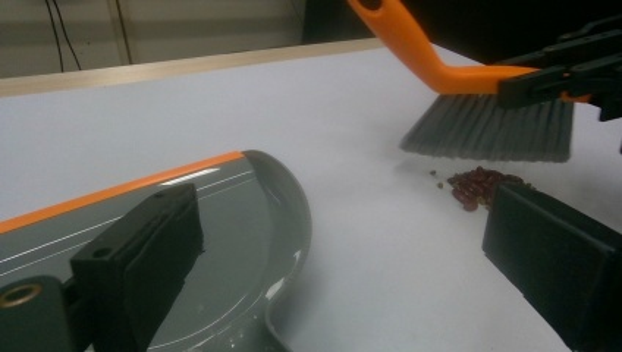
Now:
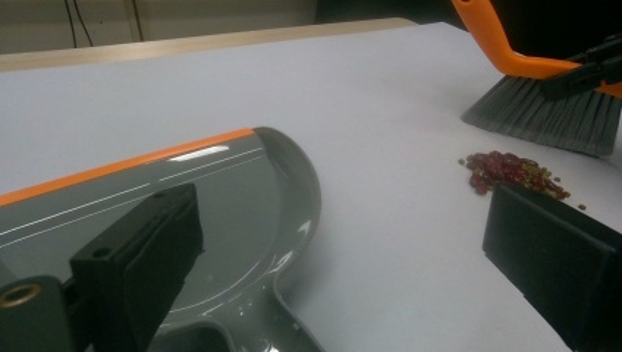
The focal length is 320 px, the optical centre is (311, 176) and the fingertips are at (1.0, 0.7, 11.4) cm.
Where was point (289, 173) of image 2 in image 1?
[279, 196]
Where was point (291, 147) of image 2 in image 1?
[279, 169]
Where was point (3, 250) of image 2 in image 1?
[6, 277]
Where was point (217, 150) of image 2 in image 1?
[209, 173]
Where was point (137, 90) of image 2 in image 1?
[126, 114]
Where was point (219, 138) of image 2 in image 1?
[210, 162]
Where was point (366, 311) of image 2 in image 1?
[359, 336]
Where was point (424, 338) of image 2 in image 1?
out of view
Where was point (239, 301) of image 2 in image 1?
[230, 332]
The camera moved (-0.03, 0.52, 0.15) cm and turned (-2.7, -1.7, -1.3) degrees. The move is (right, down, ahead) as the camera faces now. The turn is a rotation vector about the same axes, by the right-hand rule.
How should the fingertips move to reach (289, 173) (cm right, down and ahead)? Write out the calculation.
Same point in image 1: (279, 196)
Lens distortion: small
With the camera's turn undone = (279, 196) rotated by (2.7, 1.7, 1.3) degrees = (288, 180)
Disparity in y = 180 - 173 = 7 px, too small to triangulate
Depth by eye ≈ 23.2 cm
Right of the camera = (x - centre x) * depth / focal length = (289 - 311) * 23.2 / 320 = -1.6 cm
Down from the camera = (y - centre y) * depth / focal length = (173 - 176) * 23.2 / 320 = -0.2 cm
From the fingertips = (right, down, depth) - fingertips = (-1.6, -0.2, 23.2) - (1.0, 0.7, 11.4) = (-2.6, -0.9, 11.8) cm
Between the fingers? no
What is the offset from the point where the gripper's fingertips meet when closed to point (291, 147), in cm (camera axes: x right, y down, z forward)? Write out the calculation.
Same point in image 1: (279, 169)
Lens distortion: small
With the camera's turn undone = (279, 169) rotated by (2.7, 1.7, 1.3) degrees = (289, 153)
Disparity in y = 153 - 147 = 6 px, too small to triangulate
Depth by eye ≈ 23.2 cm
Right of the camera = (x - centre x) * depth / focal length = (291 - 311) * 23.2 / 320 = -1.4 cm
Down from the camera = (y - centre y) * depth / focal length = (147 - 176) * 23.2 / 320 = -2.1 cm
From the fingertips = (right, down, depth) - fingertips = (-1.4, -2.1, 23.2) - (1.0, 0.7, 11.4) = (-2.4, -2.8, 11.8) cm
Between the fingers? no
